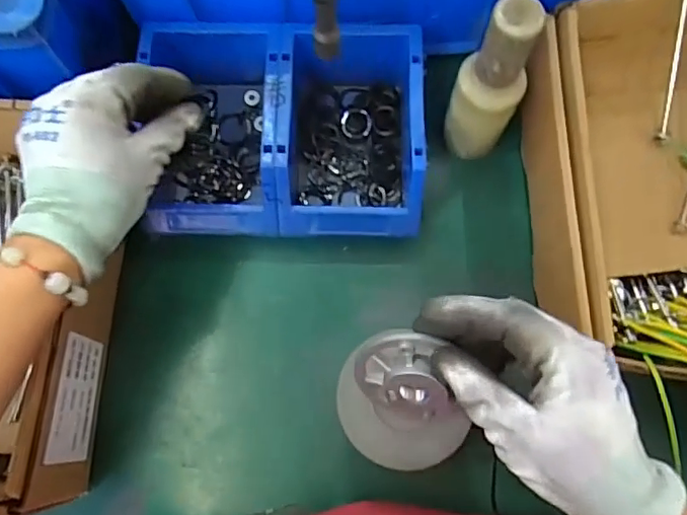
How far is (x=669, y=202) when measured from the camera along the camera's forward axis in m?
0.414

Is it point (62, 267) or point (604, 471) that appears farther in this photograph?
point (62, 267)

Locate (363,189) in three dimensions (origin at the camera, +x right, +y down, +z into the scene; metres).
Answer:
(0.016, -0.056, 0.467)

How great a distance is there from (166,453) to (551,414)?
0.293 meters

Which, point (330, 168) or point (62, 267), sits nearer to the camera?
point (62, 267)

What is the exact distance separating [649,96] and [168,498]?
491mm

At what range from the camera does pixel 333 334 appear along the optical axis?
0.454 m

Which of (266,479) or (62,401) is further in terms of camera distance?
(266,479)

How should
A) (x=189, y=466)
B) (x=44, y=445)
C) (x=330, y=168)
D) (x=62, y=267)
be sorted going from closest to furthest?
(x=62, y=267)
(x=44, y=445)
(x=189, y=466)
(x=330, y=168)

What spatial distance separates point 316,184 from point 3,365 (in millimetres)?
263

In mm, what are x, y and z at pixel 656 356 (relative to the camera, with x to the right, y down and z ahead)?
(196, 62, 356)

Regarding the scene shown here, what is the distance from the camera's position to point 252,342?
0.456 metres

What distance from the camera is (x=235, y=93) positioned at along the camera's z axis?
0.494m

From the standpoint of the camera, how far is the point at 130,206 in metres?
0.326

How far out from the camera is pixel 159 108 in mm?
349

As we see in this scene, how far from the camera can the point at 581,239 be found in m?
0.364

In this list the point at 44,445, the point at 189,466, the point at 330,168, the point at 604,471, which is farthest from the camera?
the point at 330,168

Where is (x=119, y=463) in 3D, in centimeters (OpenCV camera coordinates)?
(-16.6, 15.2, 41.9)

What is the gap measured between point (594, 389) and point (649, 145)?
269 millimetres

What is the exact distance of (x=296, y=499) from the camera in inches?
16.53

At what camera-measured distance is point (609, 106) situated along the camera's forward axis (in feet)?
1.539

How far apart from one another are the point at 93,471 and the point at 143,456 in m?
0.035
